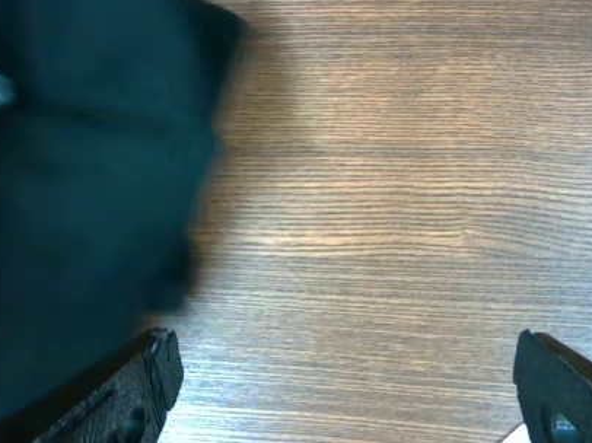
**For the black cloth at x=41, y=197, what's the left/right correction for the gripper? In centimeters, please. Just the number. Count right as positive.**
-16.4

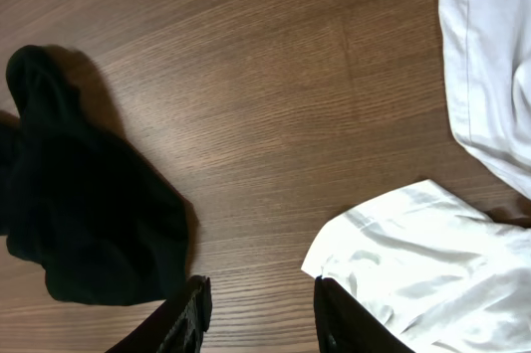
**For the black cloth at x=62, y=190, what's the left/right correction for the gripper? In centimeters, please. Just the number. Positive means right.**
-22.7

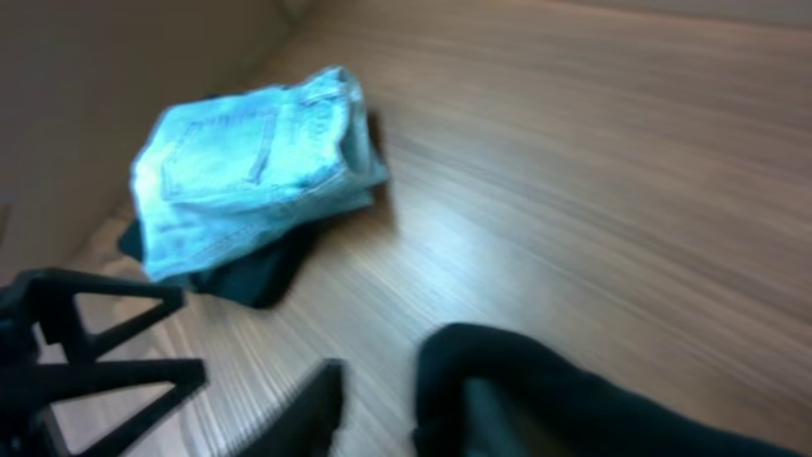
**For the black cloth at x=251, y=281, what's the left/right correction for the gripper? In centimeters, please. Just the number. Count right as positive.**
-15.8

